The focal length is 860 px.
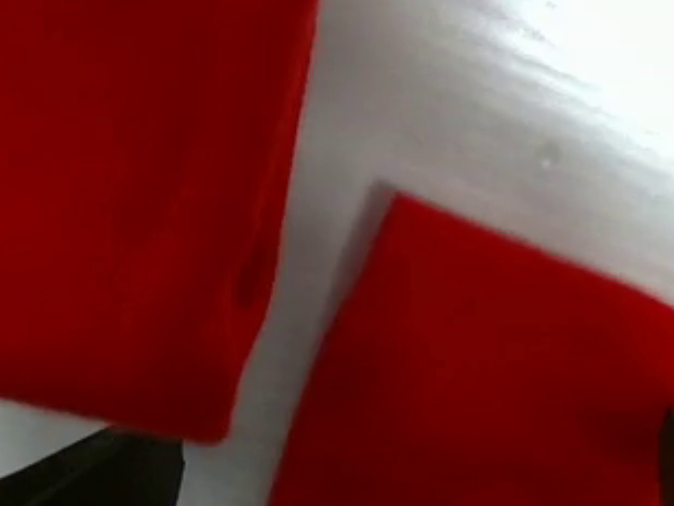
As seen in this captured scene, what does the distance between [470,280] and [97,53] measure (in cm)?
7.9

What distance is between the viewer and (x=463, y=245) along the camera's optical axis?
0.140 metres

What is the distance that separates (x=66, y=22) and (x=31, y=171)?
14mm

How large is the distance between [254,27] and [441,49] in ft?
0.191

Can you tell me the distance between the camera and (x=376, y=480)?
154 mm

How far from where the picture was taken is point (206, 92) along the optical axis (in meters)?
0.081

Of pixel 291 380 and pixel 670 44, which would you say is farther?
pixel 291 380

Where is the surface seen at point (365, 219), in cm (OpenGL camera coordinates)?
(0.5, 0.5, -14.0)

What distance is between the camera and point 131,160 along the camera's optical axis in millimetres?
83

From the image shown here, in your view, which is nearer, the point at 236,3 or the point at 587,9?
the point at 236,3

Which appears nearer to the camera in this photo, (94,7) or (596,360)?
(94,7)

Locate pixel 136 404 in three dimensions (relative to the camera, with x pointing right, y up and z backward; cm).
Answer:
(-2.1, -1.6, -9.1)

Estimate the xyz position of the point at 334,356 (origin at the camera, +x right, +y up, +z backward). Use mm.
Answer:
(0, -18, -148)

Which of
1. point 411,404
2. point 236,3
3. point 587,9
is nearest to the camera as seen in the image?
point 236,3

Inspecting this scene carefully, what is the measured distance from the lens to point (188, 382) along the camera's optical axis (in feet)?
0.300

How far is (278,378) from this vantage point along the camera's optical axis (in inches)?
5.89

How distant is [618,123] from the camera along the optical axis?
0.435 feet

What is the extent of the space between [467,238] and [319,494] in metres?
0.055

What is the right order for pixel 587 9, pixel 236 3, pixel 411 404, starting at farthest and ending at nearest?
pixel 411 404
pixel 587 9
pixel 236 3

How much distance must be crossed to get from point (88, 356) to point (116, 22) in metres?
0.033

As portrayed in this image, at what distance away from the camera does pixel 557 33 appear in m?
0.130

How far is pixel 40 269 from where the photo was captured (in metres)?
0.087

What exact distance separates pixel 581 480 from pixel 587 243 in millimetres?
45
